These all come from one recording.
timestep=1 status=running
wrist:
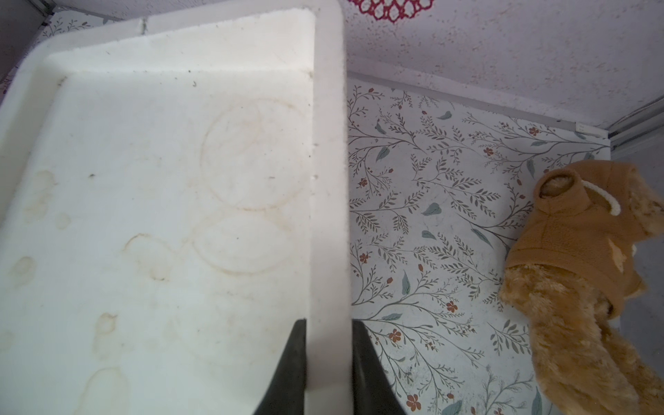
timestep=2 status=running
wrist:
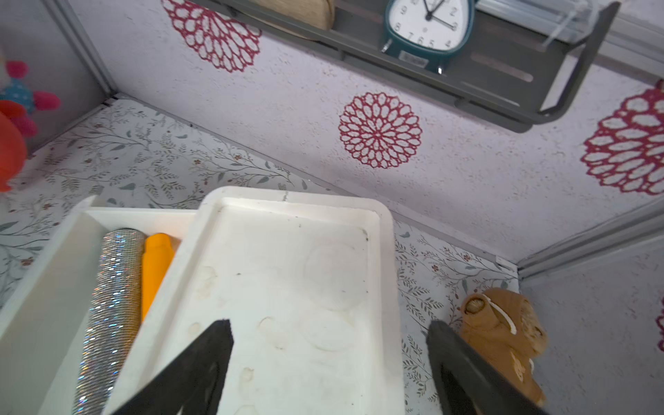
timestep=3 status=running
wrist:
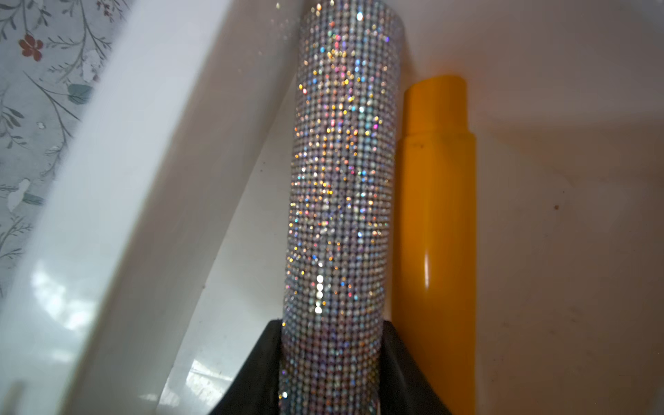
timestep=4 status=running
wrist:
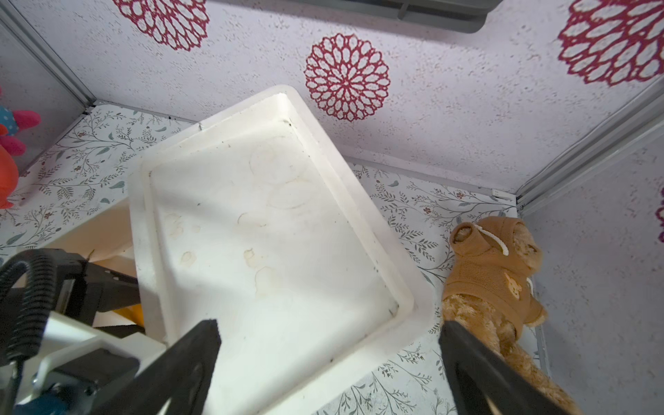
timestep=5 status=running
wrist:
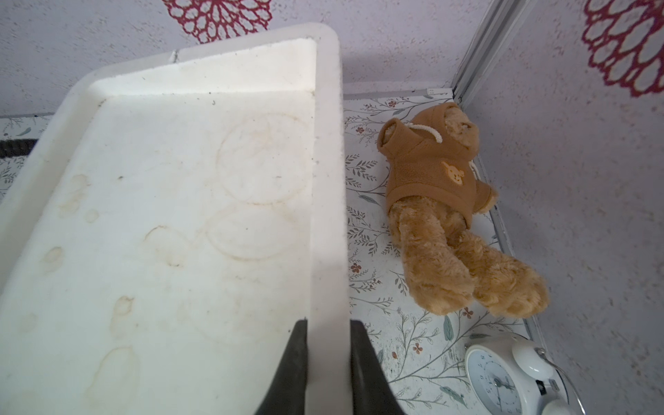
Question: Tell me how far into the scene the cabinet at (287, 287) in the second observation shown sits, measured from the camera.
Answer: 8.6 inches

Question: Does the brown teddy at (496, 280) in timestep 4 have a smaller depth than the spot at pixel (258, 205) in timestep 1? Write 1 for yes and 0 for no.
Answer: 0

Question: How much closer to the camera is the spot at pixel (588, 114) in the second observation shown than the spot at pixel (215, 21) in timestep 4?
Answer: 3.8 inches

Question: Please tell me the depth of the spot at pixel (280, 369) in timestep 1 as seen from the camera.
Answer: 2.4 inches

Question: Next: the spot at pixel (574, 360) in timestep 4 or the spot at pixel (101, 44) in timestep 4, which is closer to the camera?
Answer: The spot at pixel (574, 360) in timestep 4

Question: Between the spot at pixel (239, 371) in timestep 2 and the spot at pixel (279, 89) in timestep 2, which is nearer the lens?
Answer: The spot at pixel (239, 371) in timestep 2

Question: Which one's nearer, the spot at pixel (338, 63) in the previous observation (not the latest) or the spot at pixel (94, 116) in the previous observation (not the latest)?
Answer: The spot at pixel (338, 63) in the previous observation (not the latest)

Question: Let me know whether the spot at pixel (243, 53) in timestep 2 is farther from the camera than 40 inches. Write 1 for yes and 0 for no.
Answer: 0

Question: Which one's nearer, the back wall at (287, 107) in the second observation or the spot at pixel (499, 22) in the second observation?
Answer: The spot at pixel (499, 22) in the second observation

